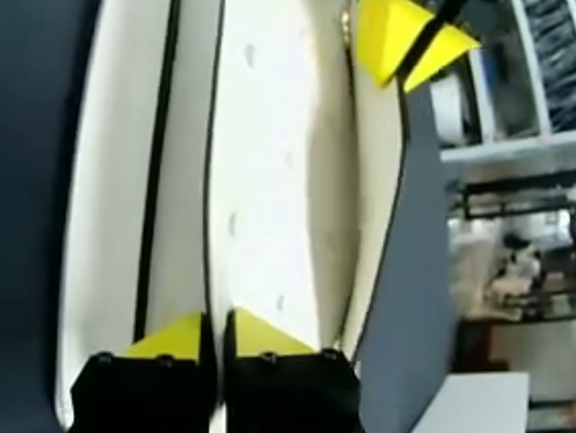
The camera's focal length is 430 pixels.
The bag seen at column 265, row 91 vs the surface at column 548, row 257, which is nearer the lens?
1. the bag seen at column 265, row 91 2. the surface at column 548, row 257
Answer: 1
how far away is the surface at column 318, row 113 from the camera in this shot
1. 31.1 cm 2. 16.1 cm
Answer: 2
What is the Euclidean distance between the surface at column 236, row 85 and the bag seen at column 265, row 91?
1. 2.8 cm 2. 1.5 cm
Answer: 2
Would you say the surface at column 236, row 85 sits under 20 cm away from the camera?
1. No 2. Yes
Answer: 2
